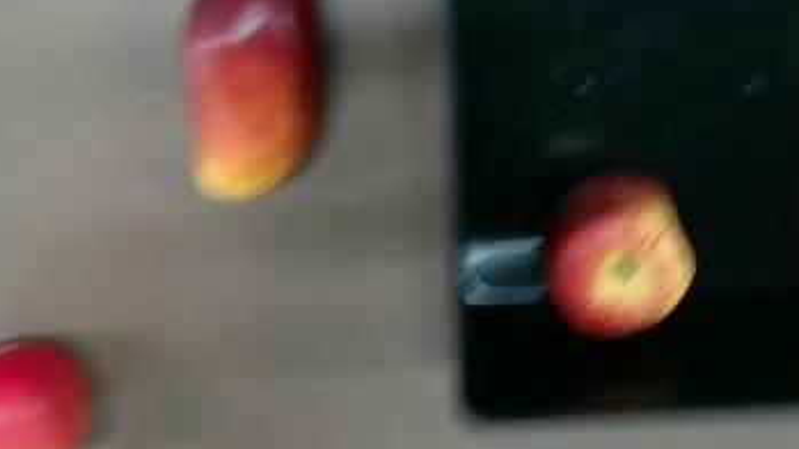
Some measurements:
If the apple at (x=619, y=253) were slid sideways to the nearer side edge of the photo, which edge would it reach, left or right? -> right
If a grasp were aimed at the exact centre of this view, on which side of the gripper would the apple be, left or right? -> right
